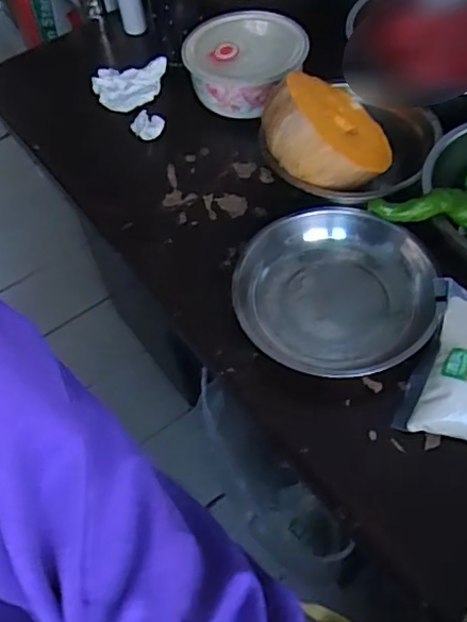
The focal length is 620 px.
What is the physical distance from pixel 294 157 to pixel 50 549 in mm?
458

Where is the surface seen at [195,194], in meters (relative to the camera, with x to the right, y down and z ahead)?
(-0.043, -0.134, 0.703)

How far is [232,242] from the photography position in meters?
0.665

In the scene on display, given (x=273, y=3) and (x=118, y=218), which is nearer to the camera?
(x=118, y=218)

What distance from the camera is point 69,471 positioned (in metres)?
0.284

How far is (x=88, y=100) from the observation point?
0.824m

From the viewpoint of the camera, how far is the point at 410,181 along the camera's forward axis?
611mm

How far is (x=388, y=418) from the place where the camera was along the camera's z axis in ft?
1.749

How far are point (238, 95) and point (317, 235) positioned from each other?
0.681 ft

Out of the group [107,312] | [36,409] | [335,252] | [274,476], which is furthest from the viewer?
[107,312]

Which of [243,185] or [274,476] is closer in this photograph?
[243,185]

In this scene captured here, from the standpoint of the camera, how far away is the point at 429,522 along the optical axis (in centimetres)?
48.9

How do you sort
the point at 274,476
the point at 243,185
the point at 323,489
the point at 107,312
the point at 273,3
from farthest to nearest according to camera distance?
the point at 107,312 → the point at 274,476 → the point at 273,3 → the point at 243,185 → the point at 323,489

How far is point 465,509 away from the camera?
48.7 cm

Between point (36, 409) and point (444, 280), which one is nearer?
point (36, 409)

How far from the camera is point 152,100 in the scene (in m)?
0.806

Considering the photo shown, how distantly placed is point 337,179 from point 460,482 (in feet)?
1.024

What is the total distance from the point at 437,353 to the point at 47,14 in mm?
1085

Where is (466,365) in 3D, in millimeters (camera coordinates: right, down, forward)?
(194, 45, 508)

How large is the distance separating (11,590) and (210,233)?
0.439m

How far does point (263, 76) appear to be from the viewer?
2.290 ft

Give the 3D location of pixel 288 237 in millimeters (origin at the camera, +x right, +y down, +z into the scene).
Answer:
(57, -76, 633)

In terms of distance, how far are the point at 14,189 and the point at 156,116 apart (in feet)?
4.606
